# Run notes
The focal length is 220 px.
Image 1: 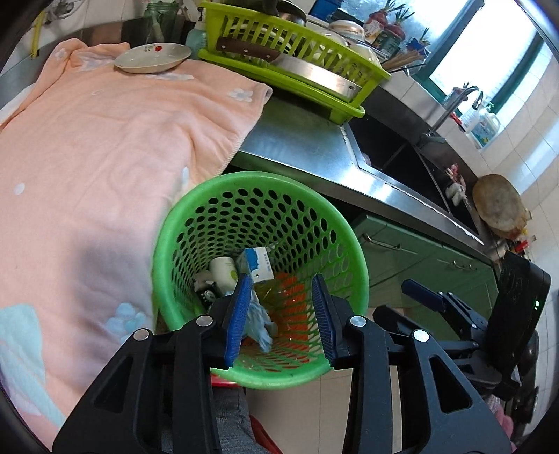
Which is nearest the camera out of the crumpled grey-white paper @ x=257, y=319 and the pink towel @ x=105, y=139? pink towel
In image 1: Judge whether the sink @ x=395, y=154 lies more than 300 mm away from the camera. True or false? True.
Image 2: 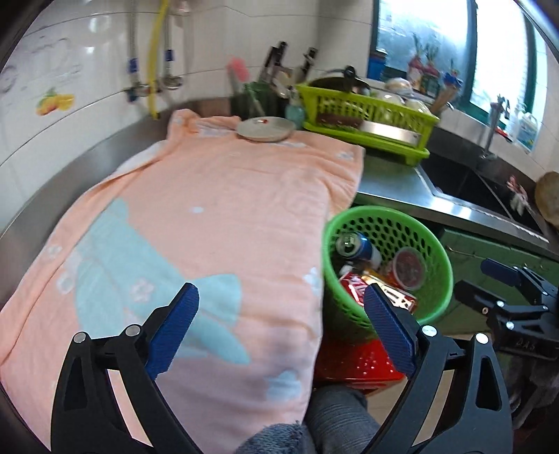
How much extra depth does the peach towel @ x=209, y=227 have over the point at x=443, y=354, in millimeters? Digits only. 272
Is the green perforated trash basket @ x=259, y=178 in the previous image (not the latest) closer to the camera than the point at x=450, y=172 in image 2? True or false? True.
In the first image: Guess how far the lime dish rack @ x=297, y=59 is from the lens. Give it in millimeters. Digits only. 318
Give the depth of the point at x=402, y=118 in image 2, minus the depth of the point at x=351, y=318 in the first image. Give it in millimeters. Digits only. 394
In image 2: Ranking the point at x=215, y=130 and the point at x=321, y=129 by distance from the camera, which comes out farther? point at x=215, y=130
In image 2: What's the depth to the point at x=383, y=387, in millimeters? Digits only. 415
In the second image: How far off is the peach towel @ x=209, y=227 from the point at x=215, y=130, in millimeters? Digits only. 463
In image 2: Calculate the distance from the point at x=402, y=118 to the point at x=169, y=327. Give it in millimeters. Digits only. 644
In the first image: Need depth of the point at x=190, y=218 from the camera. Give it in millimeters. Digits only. 251
